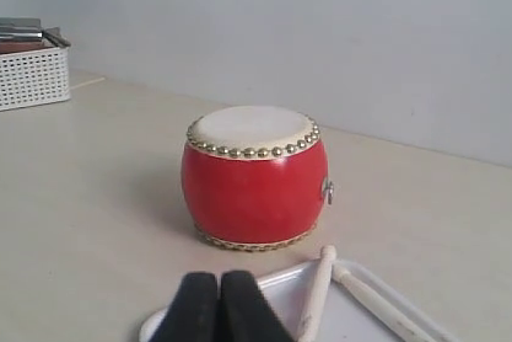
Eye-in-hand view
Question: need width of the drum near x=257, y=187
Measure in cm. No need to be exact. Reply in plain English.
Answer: The width across the drum near x=257, y=187 works out to 13 cm.

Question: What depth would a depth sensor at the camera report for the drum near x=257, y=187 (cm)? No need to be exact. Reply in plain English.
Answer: The range from the camera to the drum near x=257, y=187 is 52 cm.

